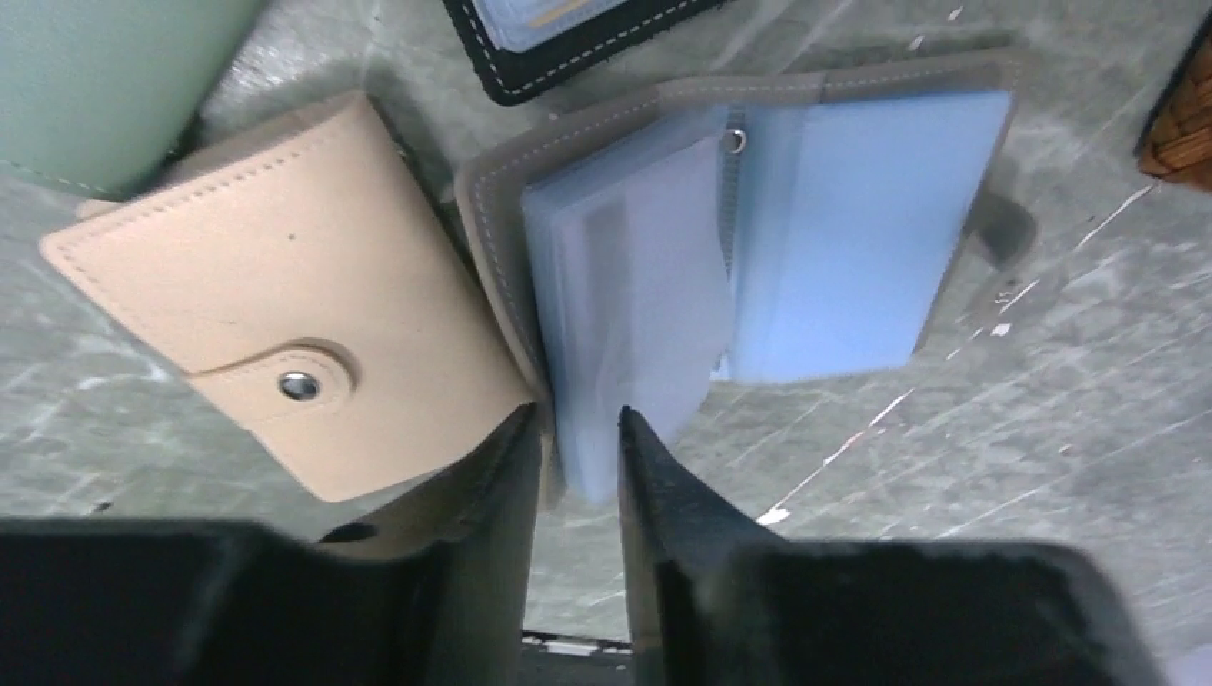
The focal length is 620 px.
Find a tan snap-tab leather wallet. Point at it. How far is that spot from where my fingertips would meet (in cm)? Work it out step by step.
Where the fingertips would meet: at (579, 419), depth: about 14.9 cm
Tan snap-tab leather wallet: at (285, 300), depth: about 14.3 cm
Forward = object depth - fingertip depth = 14.3 - 14.9 = -0.6 cm
Right of the fingertips: about -6.8 cm
Down from the fingertips: about -2.8 cm
Straight-line distance = sqrt(forward^2 + right^2 + down^2) = sqrt((-0.6)^2 + (-6.8)^2 + (-2.8)^2) = 7.4 cm
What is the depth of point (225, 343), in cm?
14.8
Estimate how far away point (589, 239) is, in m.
0.13
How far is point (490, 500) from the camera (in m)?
0.09
